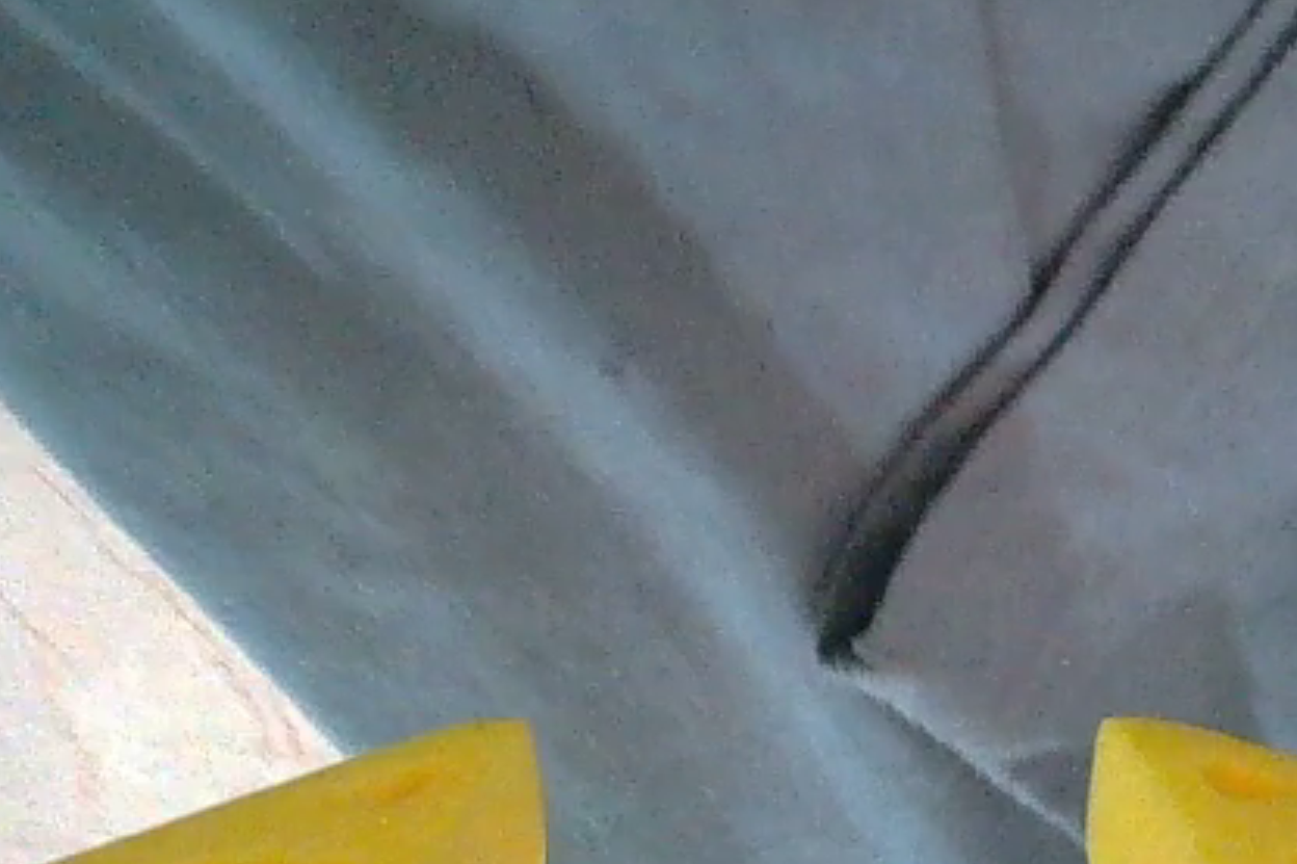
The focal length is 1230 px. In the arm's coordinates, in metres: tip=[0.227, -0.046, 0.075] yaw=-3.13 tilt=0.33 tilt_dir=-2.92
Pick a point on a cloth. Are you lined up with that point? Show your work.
Cloth: pixel (805, 191)
Going straight down, the gripper lands at: (654, 447)
Error right in the image ≈ 0.019 m
Error up in the image ≈ 0.030 m
Image right, in the arm's axes = (cos(yaw), sin(yaw)) = (cos(-3.13), sin(-3.13)) = (-1.000, -0.012)
Image up, in the arm's axes = (-sin(yaw), cos(yaw)) = (0.012, -1.000)
Move = error right × image right + error up × image up = 0.019 × (-1.000, -0.012) + 0.030 × (0.012, -1.000) = (-0.019, -0.030) m
New position = tip + move = (0.227, -0.046) + (-0.019, -0.030) = (0.208, -0.076) m
Distance to move = √((-0.019)² + (-0.030)²) = 0.036 m
Lined up (within 0.02 m)? 0.036 ≥ 0.02, so no
